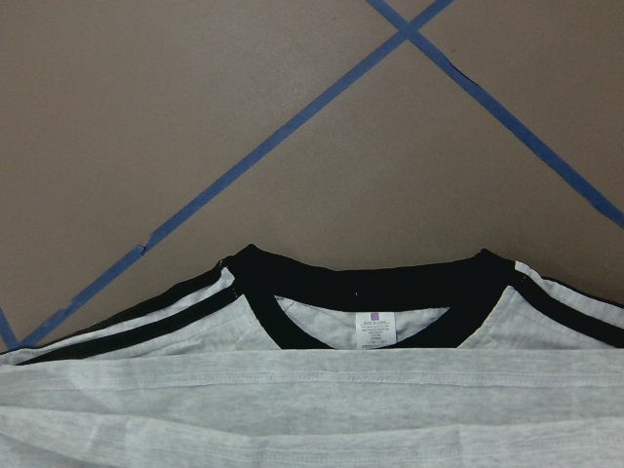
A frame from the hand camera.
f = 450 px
Does the point at (x=210, y=252) appear deeper in the image than the point at (x=511, y=285)?

Yep.

How far off is the point at (x=486, y=444) from whoever took this picture? In meters, please. Reply in plain English.

The z-distance from the camera to the point at (x=486, y=444) is 0.272 m.

is the point at (x=48, y=318) closer than 0.2 m to the camera

Nope.

What distance is the point at (x=506, y=370) from the camera at? In meters, please. Reply in plain English.

Along the camera's viewing axis, the point at (x=506, y=370) is 0.281 m out.

Can you estimate how far the point at (x=31, y=80) is from the point at (x=48, y=318)? In meters, please. Reply in plain English.

As the crow flies, the point at (x=48, y=318) to the point at (x=31, y=80) is 0.224 m.

How far does the point at (x=516, y=199) lie from the point of view of this shot? In meters, please. Reply in plain English.

The range from the camera to the point at (x=516, y=199) is 0.306 m.

What distance is the point at (x=31, y=80) from the camera at? In meters, please. Reply in plain English.

The point at (x=31, y=80) is at a depth of 0.414 m.

